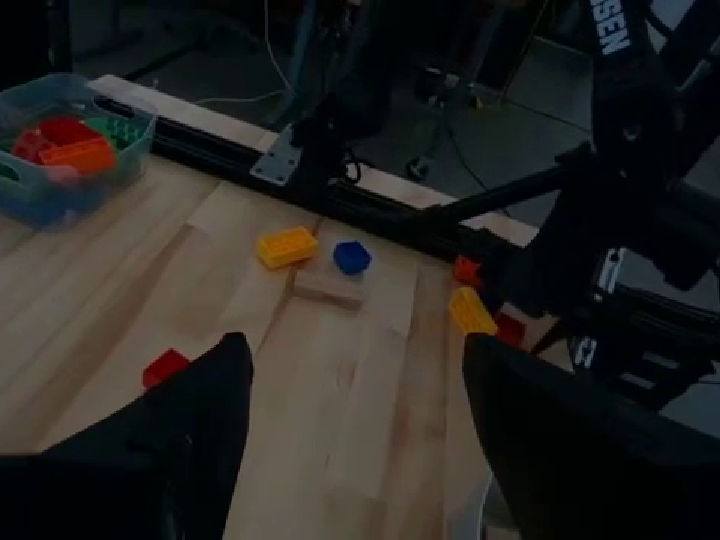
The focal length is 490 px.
1. How much does the wrist need to advance for the fingertips to be even with the small wooden block at [323, 287]? Tell me briefly.
39.0 cm ahead.
